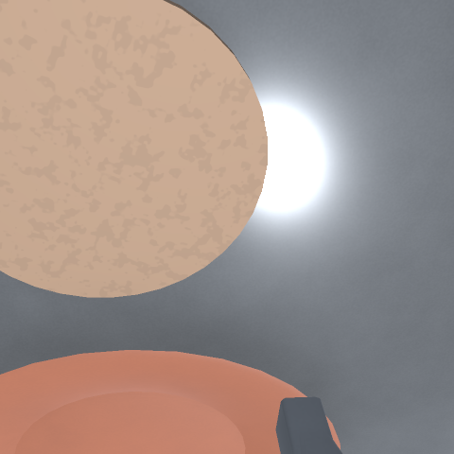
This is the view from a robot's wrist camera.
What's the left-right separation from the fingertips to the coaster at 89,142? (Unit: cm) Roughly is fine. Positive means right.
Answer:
-1
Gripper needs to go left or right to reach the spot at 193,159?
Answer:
right
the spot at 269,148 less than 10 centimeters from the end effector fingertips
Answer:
yes
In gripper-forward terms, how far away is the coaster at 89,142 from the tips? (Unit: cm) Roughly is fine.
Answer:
6
